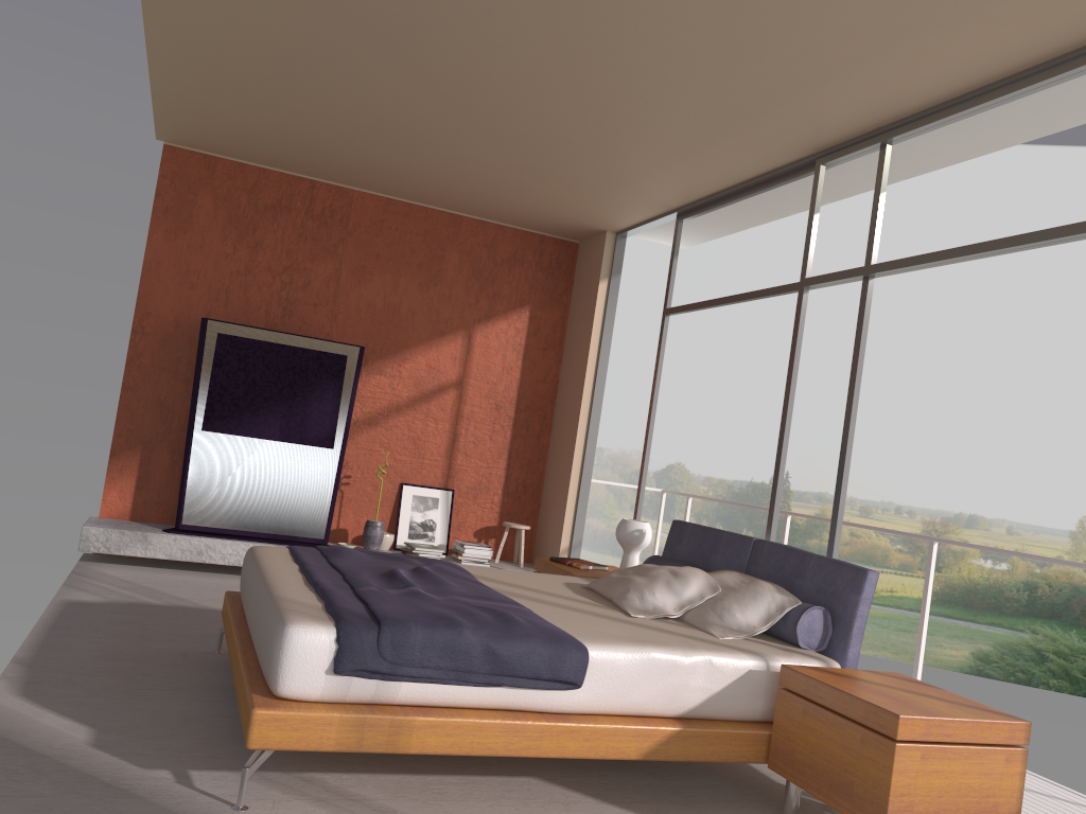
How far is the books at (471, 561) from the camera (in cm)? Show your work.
Opposite edges: (448, 558), (489, 564)
Physical size ≈ 34.0 cm
Size in pixels = sqrt((489 - 448)^2 + (564 - 558)^2) = 41 px
Focal length ≈ 940 px
Distance = focal length * physical size / size in pixels = 940 * 34.0 / 41 = 779.5 cm
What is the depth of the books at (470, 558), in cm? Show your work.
Opposite edges: (456, 558), (490, 559)
Physical size ≈ 27.4 cm
Size in pixels = sqrt((490 - 456)^2 + (559 - 558)^2) = 34 px
Distance = focal length * physical size / size in pixels = 940 * 27.4 / 34 = 757.5 cm
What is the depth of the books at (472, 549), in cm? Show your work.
Opposite edges: (452, 547), (493, 551)
Physical size ≈ 34.1 cm
Size in pixels = sqrt((493 - 452)^2 + (551 - 547)^2) = 41 px
Distance = focal length * physical size / size in pixels = 940 * 34.1 / 41 = 781.8 cm
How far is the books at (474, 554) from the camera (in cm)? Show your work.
Opposite edges: (454, 550), (492, 554)
Physical size ≈ 31.3 cm
Size in pixels = sqrt((492 - 454)^2 + (554 - 550)^2) = 38 px
Distance = focal length * physical size / size in pixels = 940 * 31.3 / 38 = 774.3 cm
